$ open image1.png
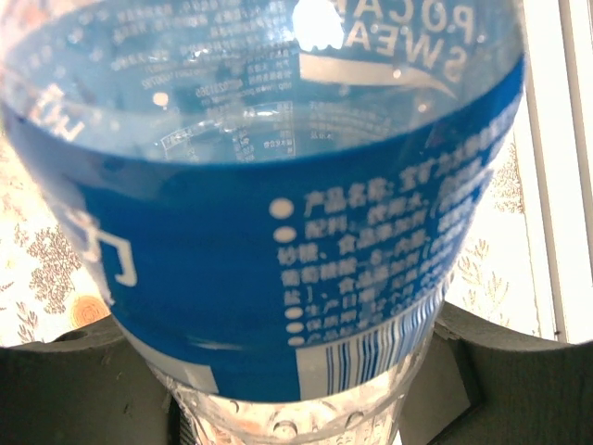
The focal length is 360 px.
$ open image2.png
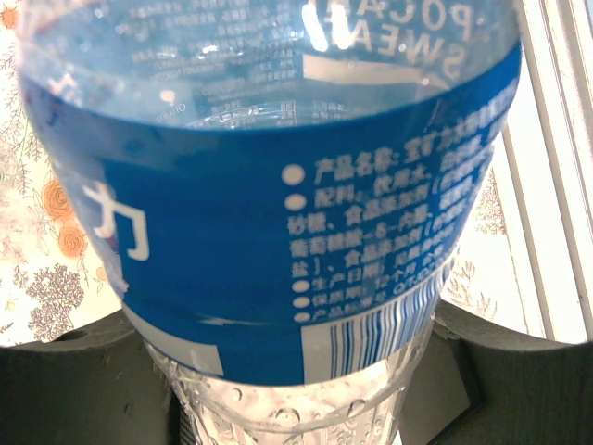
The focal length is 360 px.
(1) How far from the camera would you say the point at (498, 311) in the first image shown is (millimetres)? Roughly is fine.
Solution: about 283 mm
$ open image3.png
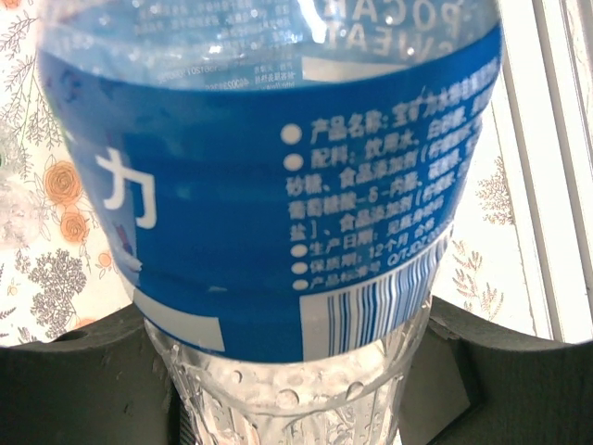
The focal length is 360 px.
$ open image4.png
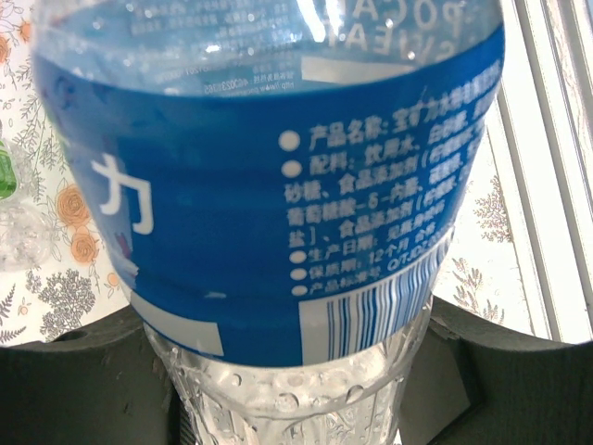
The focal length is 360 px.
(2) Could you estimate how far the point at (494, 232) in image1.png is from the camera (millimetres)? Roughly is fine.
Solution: about 278 mm
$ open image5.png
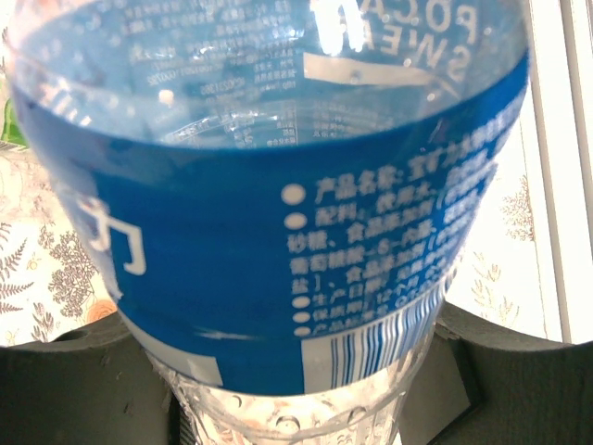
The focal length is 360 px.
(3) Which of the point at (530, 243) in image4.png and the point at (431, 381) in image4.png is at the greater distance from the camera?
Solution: the point at (530, 243) in image4.png
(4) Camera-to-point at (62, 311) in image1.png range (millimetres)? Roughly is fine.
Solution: about 336 mm
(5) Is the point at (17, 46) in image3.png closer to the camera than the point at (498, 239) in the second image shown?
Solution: no
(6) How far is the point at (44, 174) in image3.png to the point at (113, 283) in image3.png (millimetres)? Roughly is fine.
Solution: about 120 mm
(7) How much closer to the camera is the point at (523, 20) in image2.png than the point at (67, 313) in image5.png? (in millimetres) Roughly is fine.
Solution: 63 mm
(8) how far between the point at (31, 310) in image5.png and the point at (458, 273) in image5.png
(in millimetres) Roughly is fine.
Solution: about 393 mm
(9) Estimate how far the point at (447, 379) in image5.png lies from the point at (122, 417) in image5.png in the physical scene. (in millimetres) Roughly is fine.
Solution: about 64 mm
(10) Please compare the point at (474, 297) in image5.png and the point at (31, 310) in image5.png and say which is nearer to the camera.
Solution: the point at (474, 297) in image5.png
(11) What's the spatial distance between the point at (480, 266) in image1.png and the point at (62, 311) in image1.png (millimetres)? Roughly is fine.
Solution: about 369 mm
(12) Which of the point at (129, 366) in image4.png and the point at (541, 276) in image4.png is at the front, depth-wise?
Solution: the point at (129, 366) in image4.png
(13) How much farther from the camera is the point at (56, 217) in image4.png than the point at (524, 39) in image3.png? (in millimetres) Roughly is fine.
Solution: 74 mm
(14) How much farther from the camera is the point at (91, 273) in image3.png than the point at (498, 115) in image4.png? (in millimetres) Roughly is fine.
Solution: 44 mm
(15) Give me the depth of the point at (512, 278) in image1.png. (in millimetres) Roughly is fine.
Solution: about 279 mm
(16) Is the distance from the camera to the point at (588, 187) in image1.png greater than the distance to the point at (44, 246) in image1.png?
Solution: no
